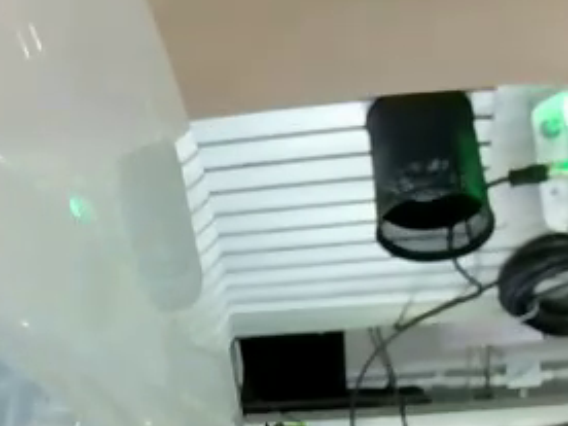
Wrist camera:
Question: The surface at column 260, row 241 and the surface at column 250, row 83: which is further from the camera?
Answer: the surface at column 260, row 241

Question: Which one is closer to the lens, the surface at column 447, row 143 or the surface at column 95, row 23, in this image?
Answer: the surface at column 95, row 23

Question: Find out if the surface at column 494, row 282 is farther than 70 inches from the camera
(yes/no)
Answer: no

Question: Quick one: depth of the surface at column 554, row 50? Measure in inches.
Answer: ~11.9 inches

Question: Give the depth of the surface at column 482, row 416 relative to the camera. Measure in inches.
Answer: ~30.4 inches

